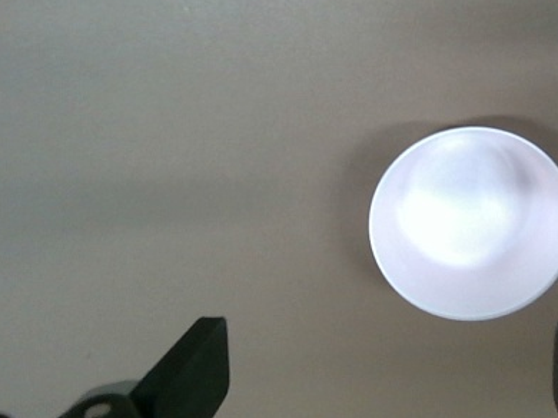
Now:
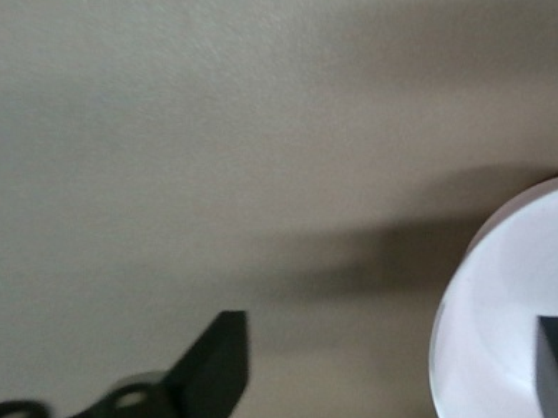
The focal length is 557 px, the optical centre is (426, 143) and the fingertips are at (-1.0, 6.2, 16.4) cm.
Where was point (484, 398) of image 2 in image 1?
[397, 240]
